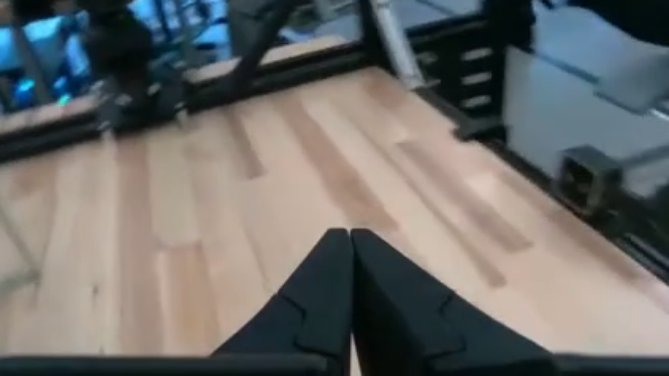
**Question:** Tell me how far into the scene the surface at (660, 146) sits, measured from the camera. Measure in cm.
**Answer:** 196.7

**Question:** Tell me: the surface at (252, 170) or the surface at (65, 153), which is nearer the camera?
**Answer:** surface at (252, 170)

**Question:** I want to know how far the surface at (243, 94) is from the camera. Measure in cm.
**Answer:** 75.9

